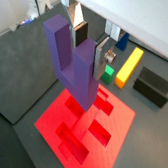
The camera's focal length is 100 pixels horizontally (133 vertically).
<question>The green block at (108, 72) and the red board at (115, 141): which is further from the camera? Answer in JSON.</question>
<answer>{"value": "green block"}</answer>
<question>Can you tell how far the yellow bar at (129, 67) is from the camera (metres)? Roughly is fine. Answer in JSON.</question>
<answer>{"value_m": 0.45}</answer>
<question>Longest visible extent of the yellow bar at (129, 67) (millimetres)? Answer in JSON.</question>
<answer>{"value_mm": 202}</answer>
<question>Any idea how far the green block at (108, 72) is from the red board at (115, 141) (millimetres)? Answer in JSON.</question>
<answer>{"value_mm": 210}</answer>
